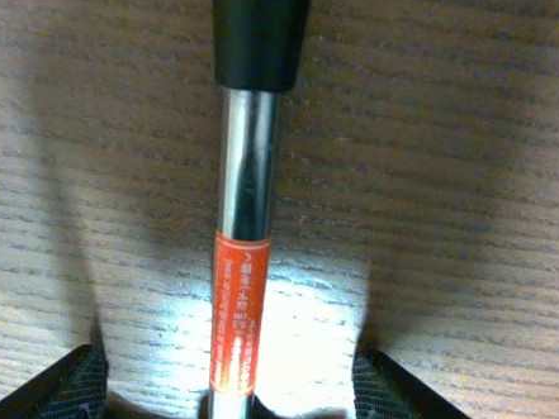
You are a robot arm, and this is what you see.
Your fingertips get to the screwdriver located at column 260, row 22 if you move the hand 0.5cm right, 7.2cm up and 0.9cm back.
